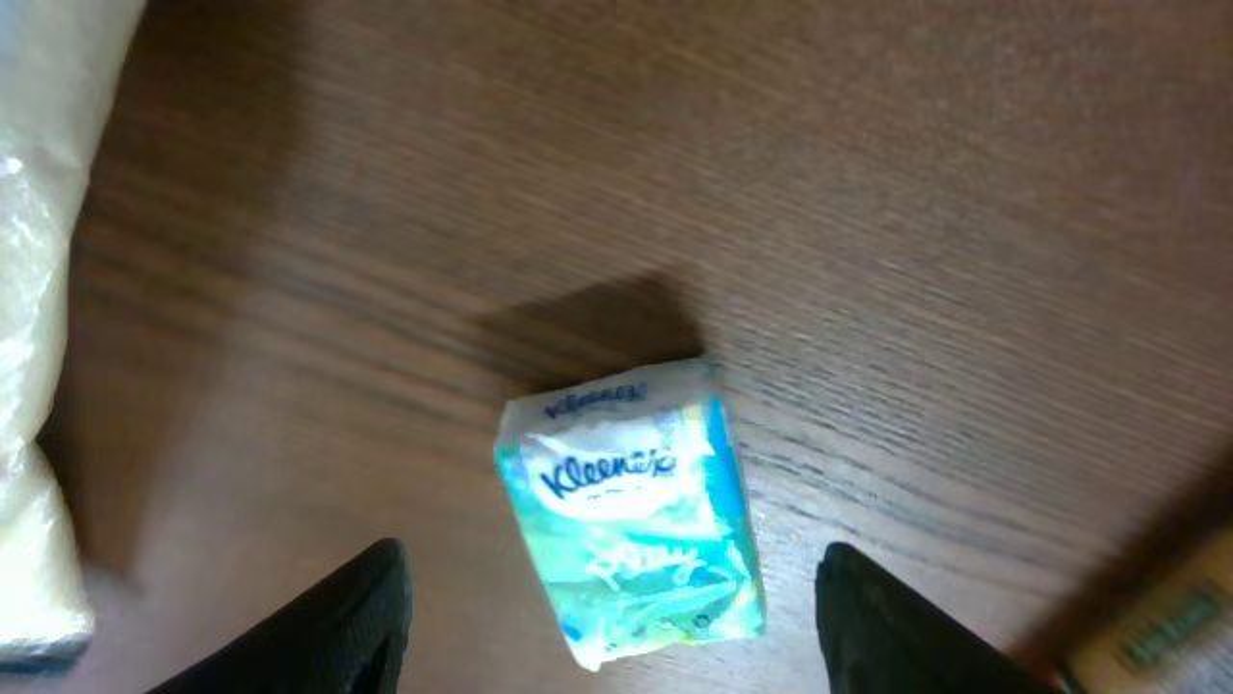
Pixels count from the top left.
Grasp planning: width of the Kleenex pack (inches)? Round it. 2
